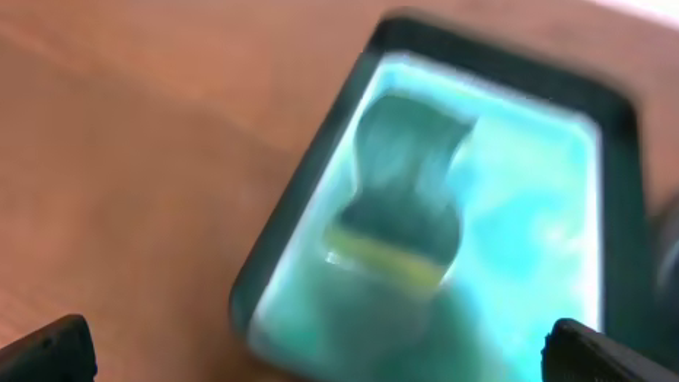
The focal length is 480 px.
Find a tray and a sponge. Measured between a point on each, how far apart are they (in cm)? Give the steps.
Tray: at (286, 228), depth ≈ 26.0 cm
Sponge: at (401, 190), depth ≈ 26.3 cm
Difference in the image plane ≈ 6.7 cm
Depth difference = 26.3 - 26.0 = 0.3 cm
Distance = sqrt(difference in the image plane^2 + depth difference^2) = sqrt(6.7^2 + 0.3^2) = 6.7 cm
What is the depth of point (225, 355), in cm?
22.1
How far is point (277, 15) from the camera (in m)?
0.396
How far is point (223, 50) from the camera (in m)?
0.358
